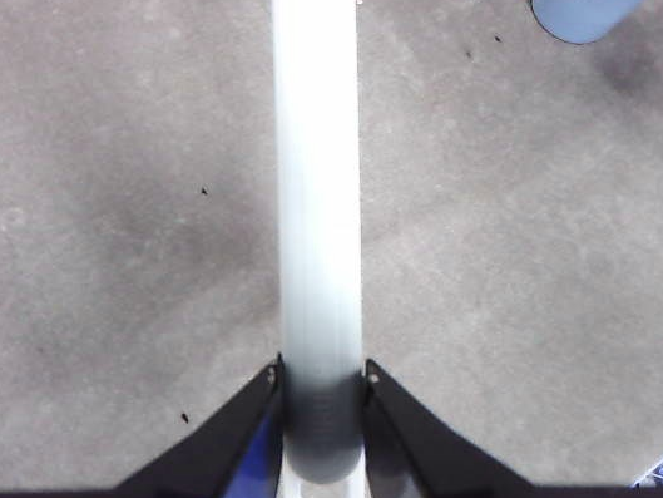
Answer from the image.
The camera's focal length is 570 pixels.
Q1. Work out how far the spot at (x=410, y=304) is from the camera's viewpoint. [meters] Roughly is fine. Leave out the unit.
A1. 0.31

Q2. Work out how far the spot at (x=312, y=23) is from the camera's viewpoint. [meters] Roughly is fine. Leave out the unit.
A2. 0.11

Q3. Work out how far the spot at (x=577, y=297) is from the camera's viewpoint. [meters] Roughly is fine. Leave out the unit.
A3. 0.32

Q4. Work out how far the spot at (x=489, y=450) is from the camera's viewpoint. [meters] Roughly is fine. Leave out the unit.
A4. 0.29

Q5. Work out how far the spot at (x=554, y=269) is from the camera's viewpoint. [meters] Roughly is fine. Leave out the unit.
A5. 0.33

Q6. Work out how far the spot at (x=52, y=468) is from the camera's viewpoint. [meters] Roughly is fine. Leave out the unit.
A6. 0.26

